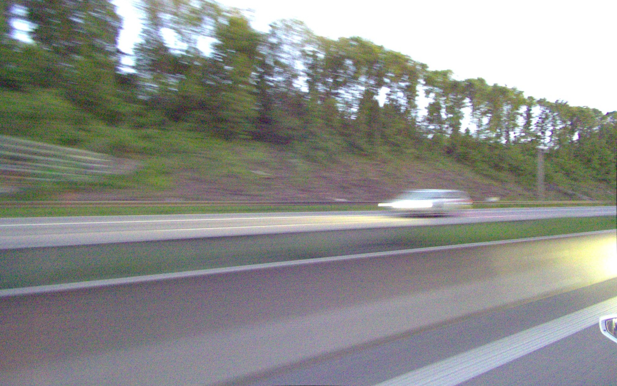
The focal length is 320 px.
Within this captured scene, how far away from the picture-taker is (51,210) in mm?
16933

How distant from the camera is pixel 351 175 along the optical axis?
154ft

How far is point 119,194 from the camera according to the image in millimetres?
25866

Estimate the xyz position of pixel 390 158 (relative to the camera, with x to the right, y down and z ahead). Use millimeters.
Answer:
(14424, -6363, 57393)

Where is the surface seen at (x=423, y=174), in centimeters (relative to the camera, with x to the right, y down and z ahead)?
(2028, -369, 5716)

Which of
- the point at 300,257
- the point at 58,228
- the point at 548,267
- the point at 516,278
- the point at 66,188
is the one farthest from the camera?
the point at 66,188

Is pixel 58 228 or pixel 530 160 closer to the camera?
pixel 58 228

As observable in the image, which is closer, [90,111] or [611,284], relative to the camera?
[611,284]

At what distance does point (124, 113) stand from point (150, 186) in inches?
692

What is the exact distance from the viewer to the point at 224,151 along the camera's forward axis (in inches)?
1668

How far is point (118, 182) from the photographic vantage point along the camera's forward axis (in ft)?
90.1

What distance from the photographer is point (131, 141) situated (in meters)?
35.9

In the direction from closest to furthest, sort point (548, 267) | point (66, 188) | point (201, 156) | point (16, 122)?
point (548, 267)
point (66, 188)
point (16, 122)
point (201, 156)

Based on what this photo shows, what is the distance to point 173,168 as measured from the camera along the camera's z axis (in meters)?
34.0

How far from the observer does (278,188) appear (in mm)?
35797

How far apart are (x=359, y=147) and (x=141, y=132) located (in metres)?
36.0

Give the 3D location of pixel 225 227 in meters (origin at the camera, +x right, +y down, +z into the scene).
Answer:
(-3.43, 1.22, 12.66)

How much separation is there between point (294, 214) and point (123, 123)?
32.0 m

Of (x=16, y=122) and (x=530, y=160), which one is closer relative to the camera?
(x=16, y=122)

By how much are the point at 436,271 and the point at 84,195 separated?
90.9 ft

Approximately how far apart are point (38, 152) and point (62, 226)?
1547 cm

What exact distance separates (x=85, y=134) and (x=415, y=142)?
62.8m

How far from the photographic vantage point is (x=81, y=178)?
26.1m
